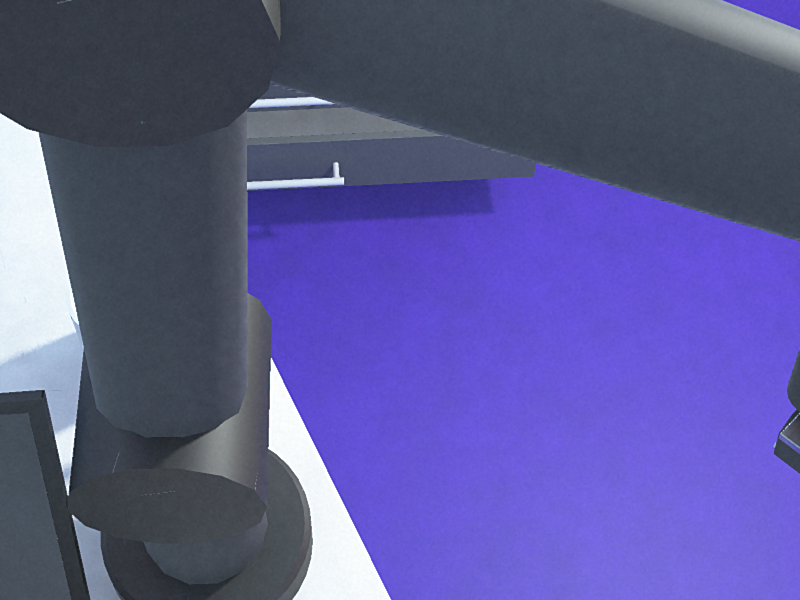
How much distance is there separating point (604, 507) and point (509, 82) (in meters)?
1.532

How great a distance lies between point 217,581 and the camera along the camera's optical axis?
2.804 feet

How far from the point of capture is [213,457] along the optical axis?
0.678 metres

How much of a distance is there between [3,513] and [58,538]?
0.115 ft

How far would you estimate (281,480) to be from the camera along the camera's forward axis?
0.893 metres

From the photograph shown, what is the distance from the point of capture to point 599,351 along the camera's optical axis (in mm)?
2054

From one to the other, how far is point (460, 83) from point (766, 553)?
5.167ft

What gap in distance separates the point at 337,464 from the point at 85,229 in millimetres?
1449

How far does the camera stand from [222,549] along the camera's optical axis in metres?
0.818

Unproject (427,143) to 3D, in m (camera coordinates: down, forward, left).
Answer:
(-0.218, 1.943, -0.038)

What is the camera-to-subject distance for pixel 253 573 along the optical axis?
0.861m

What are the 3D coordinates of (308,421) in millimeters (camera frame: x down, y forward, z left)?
(174, 1988, 131)

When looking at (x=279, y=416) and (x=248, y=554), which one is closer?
(x=248, y=554)

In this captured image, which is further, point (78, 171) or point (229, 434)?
point (229, 434)

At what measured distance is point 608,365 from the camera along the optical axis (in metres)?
2.042

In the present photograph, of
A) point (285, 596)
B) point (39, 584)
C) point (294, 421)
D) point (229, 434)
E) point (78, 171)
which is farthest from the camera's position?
point (294, 421)

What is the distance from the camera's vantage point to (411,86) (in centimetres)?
45.4

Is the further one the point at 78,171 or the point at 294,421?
the point at 294,421

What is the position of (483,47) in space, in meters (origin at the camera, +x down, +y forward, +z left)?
(-0.082, 0.451, -0.027)

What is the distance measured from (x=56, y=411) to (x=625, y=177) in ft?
1.844

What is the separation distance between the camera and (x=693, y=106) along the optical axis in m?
0.486

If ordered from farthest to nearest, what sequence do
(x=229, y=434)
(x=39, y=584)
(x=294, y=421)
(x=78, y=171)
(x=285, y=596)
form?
(x=294, y=421), (x=285, y=596), (x=39, y=584), (x=229, y=434), (x=78, y=171)

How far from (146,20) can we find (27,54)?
0.129 ft
